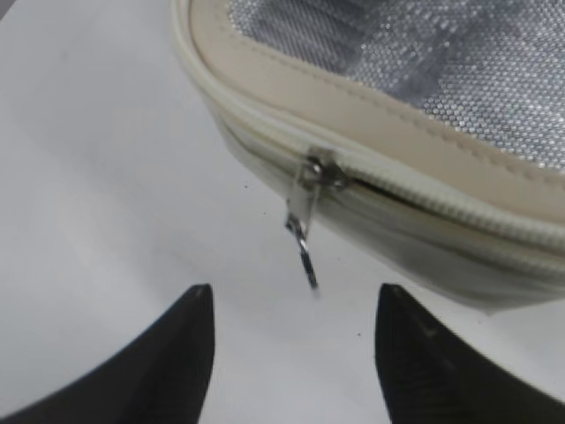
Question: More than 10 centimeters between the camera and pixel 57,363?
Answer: Yes.

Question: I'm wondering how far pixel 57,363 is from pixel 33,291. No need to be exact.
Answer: About 5 centimeters.

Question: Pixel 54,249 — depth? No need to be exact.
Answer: About 27 centimeters.

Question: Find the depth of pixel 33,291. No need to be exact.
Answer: About 27 centimeters.

